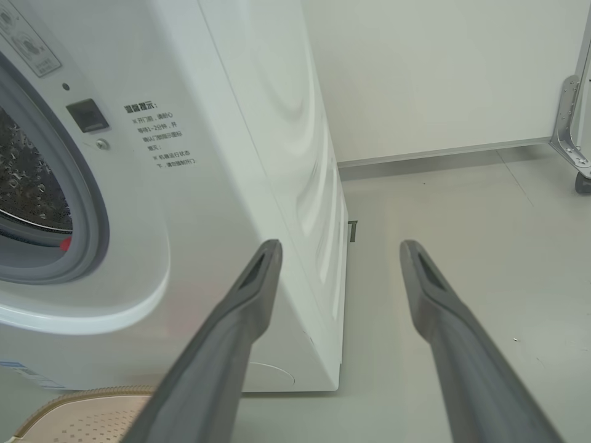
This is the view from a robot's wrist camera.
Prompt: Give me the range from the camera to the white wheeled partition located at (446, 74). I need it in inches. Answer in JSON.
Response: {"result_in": 28}

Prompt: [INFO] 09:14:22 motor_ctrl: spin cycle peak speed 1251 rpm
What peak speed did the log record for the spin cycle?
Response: 1251 rpm

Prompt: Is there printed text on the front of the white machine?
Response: Yes, there is.

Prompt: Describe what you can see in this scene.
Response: A white front-loading washing machine stands on the left, with a beige basket partly visible on the floor in front of it. Two grey gripper fingers reach in from the bottom of the view. Behind is a pale floor with a white panel and a metal leg on a caster at the right.

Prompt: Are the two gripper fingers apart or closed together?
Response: Apart, with a gap between them.

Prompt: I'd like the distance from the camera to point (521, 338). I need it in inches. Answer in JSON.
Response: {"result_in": 18}

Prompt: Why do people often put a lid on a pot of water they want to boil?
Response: The lid keeps heat in, so the water boils faster.

